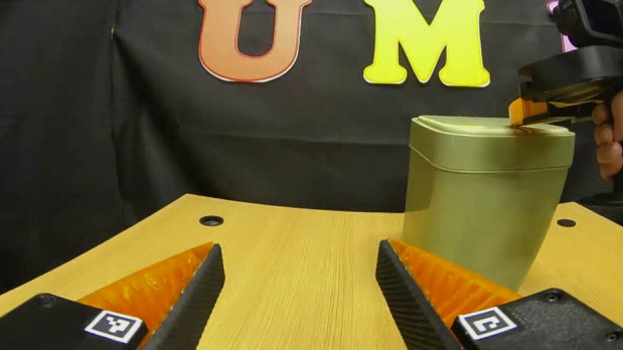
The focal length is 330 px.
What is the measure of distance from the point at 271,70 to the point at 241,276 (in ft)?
1.800

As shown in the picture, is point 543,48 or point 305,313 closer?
point 305,313

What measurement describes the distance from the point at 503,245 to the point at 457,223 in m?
0.080

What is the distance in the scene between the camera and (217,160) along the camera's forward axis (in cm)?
80.5

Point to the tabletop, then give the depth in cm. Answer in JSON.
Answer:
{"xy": [290, 248], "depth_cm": 58.2}

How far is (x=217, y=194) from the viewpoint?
0.844m

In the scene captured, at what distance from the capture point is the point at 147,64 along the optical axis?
0.712 meters

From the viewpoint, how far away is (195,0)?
0.692 m

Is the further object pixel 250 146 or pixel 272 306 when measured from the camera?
pixel 250 146

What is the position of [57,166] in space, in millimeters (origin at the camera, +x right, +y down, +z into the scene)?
(-611, 13, 607)

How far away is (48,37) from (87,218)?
53.3cm

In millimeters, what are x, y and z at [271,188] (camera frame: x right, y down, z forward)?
(-103, 42, 828)

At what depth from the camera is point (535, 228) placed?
0.328 metres

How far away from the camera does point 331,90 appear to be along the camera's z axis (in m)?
0.759

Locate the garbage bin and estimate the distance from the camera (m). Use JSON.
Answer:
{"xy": [485, 197], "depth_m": 0.320}

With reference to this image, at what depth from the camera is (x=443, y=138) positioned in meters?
0.324

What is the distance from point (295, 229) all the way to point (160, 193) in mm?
434

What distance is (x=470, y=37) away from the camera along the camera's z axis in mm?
688

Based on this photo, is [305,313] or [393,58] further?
[393,58]
